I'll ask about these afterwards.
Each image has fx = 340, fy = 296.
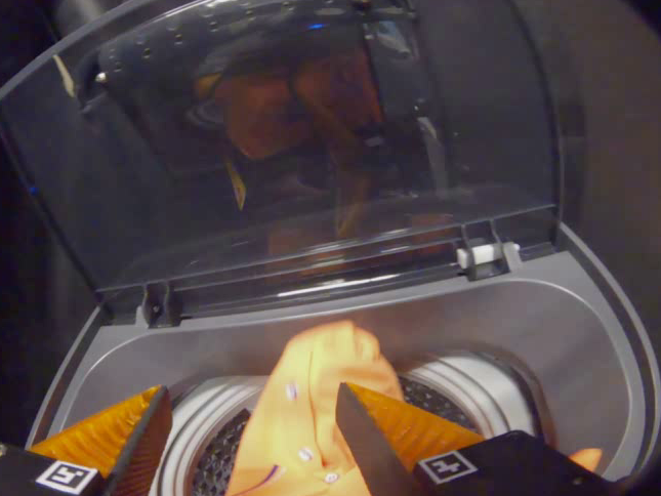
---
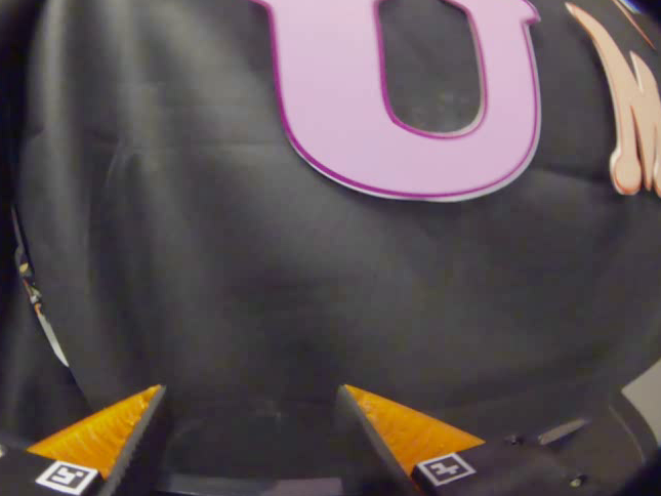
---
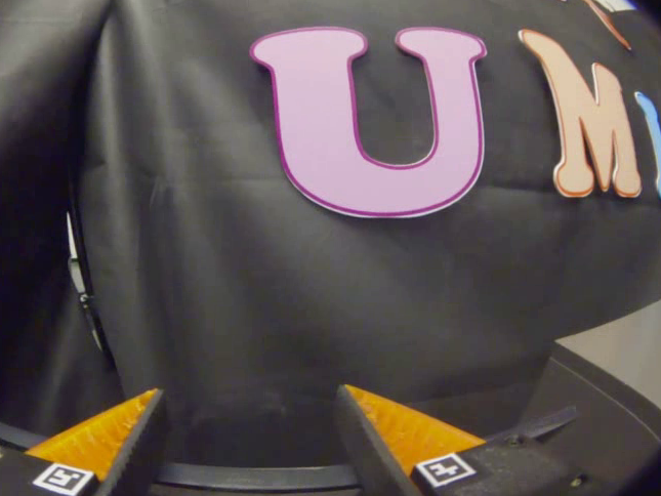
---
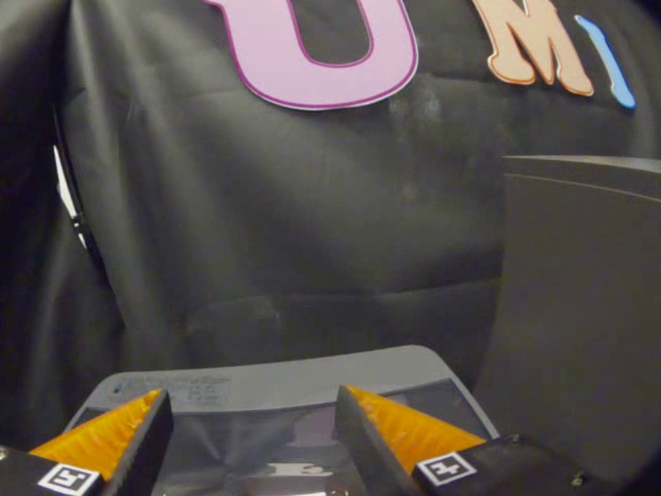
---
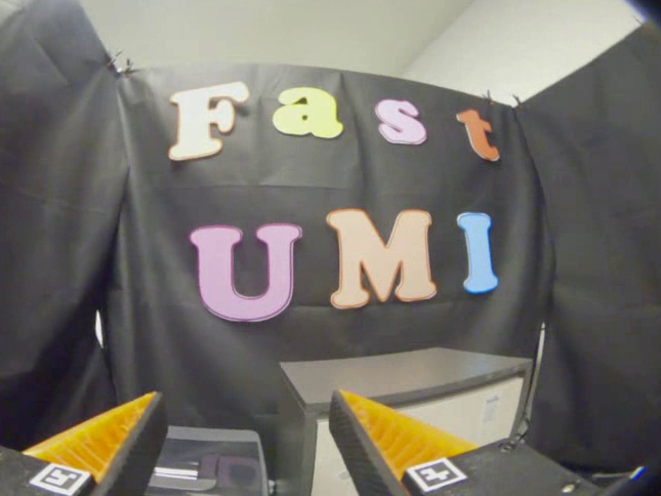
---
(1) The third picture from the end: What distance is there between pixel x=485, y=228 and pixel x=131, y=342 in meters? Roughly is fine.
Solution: Just about 0.48 m.
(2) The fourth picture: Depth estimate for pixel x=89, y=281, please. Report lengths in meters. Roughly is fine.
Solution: That's 0.34 m.
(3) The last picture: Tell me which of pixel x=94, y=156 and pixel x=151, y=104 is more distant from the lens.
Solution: It would be pixel x=151, y=104.
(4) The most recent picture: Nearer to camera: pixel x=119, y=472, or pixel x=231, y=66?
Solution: It's pixel x=119, y=472.
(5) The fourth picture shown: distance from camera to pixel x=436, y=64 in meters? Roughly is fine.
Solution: Maybe 0.33 m.
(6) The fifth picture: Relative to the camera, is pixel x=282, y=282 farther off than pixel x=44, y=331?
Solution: Yes.
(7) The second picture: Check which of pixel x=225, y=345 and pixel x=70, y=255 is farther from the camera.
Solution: Farther: pixel x=225, y=345
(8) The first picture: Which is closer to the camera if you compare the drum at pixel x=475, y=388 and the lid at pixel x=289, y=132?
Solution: The lid, by the look of it.
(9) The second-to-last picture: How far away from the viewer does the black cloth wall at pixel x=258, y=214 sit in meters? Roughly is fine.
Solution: 0.37 m.
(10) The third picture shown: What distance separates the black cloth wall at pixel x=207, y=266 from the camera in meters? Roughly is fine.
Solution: 0.38 m, roughly.
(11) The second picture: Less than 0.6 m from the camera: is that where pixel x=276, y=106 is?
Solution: Yes.
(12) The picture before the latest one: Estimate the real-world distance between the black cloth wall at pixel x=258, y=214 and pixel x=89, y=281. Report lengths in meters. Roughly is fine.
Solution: Roughly 0.24 m.
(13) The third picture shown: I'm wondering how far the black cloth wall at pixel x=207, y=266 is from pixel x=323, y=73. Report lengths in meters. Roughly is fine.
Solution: Roughly 0.30 m in a straight line.
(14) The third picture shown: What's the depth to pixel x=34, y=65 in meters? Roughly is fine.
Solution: It's about 0.18 m away.
